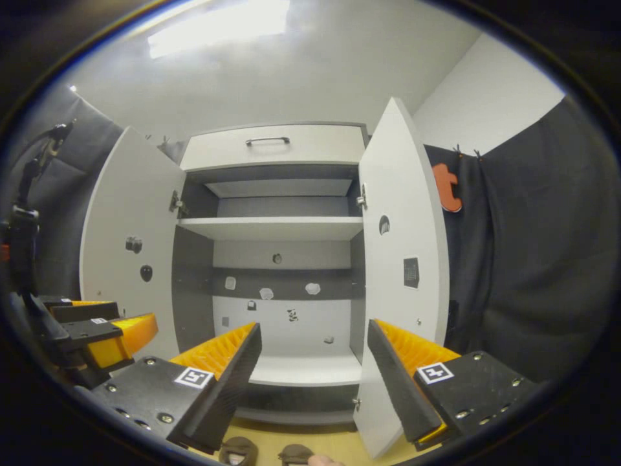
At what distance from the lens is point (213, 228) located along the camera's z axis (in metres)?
0.531

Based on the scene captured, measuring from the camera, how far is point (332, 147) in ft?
1.588

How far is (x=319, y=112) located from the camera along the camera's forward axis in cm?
161.6

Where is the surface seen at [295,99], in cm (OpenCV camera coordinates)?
(-12.6, -128.4, 142.2)

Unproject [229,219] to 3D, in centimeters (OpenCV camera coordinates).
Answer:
(-19.3, -3.7, 47.3)

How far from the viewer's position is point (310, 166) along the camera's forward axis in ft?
1.613

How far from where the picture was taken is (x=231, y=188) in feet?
2.125

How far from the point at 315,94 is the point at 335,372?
198.2 cm

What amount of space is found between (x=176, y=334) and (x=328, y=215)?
0.651 metres

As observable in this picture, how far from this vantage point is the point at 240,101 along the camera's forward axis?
1339 mm

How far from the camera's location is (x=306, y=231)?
563 millimetres

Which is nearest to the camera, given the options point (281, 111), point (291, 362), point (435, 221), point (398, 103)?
point (435, 221)

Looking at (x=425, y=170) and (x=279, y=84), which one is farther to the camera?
(x=279, y=84)

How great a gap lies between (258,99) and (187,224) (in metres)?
1.527

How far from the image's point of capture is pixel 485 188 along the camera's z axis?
31.30 inches

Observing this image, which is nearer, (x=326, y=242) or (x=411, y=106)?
(x=326, y=242)

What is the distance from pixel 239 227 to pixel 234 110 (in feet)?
5.167

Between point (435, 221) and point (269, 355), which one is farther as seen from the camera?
point (269, 355)

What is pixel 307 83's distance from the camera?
1.247 m

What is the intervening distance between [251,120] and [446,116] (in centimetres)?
168.6

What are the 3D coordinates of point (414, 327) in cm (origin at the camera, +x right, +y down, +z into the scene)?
(12.8, 13.2, 20.9)

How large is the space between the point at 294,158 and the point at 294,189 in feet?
0.688

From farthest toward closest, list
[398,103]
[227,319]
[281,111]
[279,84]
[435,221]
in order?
[281,111]
[279,84]
[227,319]
[398,103]
[435,221]
